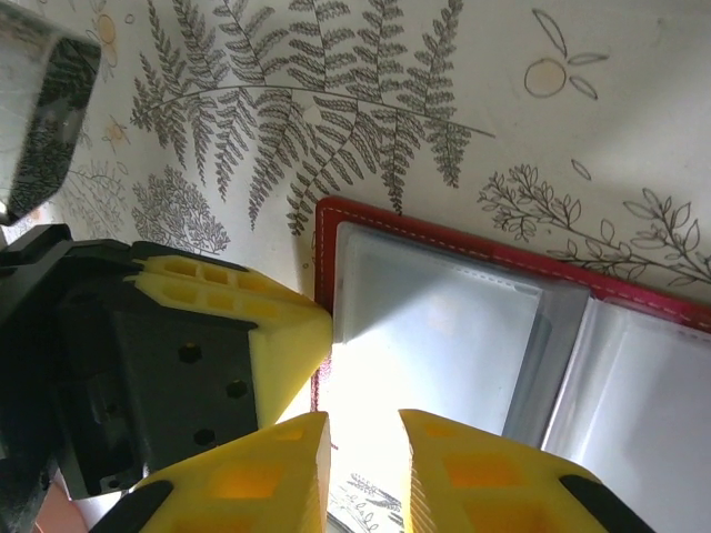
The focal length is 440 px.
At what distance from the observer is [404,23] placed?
0.11 metres

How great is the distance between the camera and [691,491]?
3.81 inches

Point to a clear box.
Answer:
(44, 106)

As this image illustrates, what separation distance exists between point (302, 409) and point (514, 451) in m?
0.13

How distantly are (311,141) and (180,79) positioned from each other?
0.221 feet

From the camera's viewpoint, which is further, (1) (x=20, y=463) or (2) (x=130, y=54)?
(2) (x=130, y=54)

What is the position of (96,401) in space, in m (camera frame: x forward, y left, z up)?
(0.114, 0.070, -0.036)

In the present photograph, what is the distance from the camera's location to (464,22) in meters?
0.10

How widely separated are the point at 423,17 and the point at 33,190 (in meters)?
0.10

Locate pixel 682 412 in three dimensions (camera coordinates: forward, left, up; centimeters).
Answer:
(9.3, -7.0, -3.2)

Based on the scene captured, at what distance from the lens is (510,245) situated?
0.365 ft

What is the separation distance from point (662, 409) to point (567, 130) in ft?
0.21

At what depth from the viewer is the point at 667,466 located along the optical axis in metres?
0.10

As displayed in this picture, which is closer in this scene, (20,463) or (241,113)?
(20,463)

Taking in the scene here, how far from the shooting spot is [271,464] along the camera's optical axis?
70mm

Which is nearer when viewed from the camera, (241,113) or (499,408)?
(499,408)

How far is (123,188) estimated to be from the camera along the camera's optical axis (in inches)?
8.63

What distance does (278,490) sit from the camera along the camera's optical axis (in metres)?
0.06
